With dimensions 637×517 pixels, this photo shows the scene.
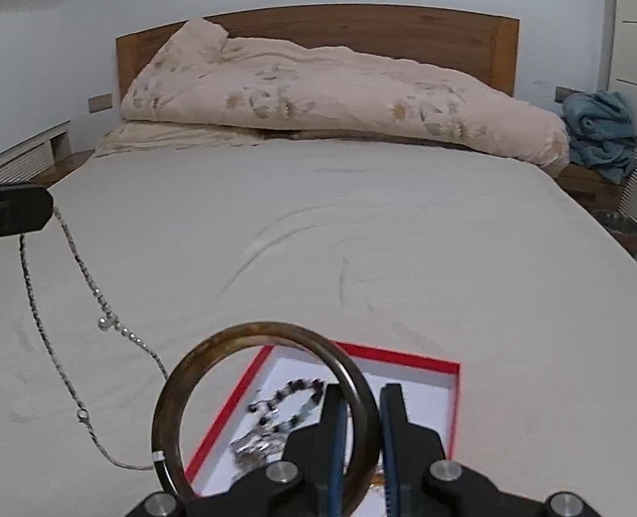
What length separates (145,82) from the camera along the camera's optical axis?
4.359ft

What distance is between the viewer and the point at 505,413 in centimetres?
33.8

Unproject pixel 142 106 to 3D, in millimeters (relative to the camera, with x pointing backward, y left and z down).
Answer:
(-1318, 676, -580)

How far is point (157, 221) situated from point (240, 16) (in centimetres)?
116.1

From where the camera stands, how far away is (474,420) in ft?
1.101

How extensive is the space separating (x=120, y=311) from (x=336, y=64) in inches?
46.54

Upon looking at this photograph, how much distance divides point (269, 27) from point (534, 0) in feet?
3.713

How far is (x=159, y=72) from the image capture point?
134.6 cm

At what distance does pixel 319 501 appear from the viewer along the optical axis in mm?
68

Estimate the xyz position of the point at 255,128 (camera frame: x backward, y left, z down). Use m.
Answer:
(-1.311, 0.225, -0.449)

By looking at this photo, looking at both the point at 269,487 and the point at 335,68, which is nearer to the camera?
the point at 269,487

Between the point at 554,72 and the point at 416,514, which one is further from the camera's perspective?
the point at 554,72

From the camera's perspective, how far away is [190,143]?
1.319 metres

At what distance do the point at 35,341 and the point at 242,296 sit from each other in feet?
1.073

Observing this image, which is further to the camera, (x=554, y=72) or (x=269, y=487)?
(x=554, y=72)

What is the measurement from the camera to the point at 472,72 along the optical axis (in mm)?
1429

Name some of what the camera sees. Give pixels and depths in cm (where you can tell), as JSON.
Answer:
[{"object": "brown bangle", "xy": [175, 392]}, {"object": "silver chain", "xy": [67, 301]}, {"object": "blue cloth", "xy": [601, 129], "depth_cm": 118.1}, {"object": "folded floral duvet", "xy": [338, 103], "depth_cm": 117.3}, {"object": "beaded bracelet", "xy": [287, 393]}, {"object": "bed sheet", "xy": [433, 258], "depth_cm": 60.4}]

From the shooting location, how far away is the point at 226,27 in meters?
1.465
